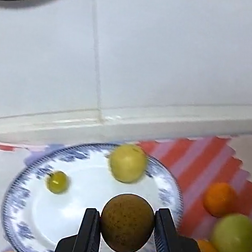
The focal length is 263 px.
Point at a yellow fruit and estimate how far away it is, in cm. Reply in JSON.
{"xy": [128, 163], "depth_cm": 31.9}
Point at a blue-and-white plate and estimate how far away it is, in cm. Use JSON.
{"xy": [28, 201], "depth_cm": 30.8}
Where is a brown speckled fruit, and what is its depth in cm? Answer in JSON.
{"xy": [128, 222], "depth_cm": 11.1}
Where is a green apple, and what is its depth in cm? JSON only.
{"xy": [235, 236], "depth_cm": 22.2}
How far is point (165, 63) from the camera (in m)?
0.358
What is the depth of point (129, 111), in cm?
39.7
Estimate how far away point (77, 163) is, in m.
0.369
